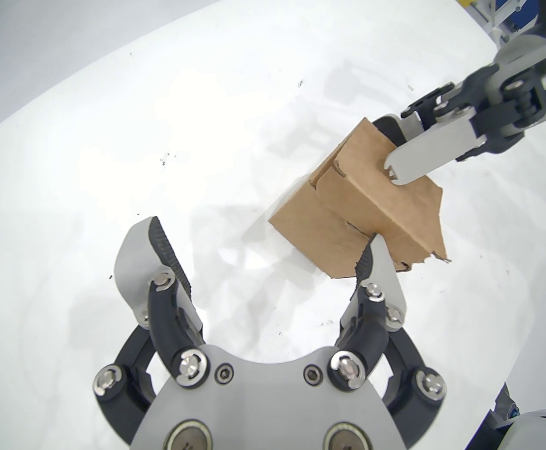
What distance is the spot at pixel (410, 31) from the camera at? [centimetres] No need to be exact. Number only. 30
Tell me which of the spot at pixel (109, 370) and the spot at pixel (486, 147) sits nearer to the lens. spot at pixel (109, 370)
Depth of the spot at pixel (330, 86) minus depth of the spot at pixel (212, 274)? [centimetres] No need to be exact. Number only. 7
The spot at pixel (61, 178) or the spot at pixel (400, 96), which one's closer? spot at pixel (61, 178)
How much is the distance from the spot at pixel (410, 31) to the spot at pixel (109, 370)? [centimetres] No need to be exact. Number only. 50
